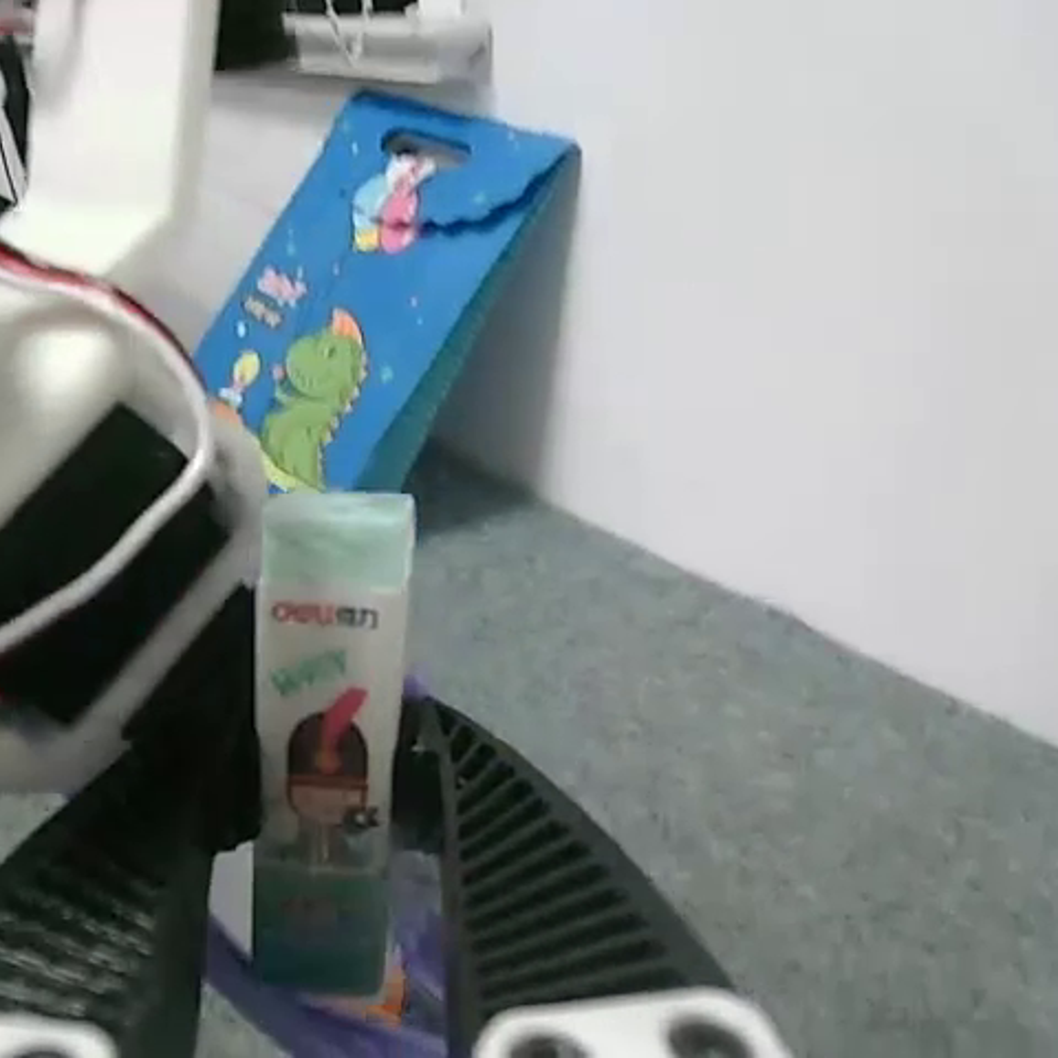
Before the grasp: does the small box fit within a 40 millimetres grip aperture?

Yes

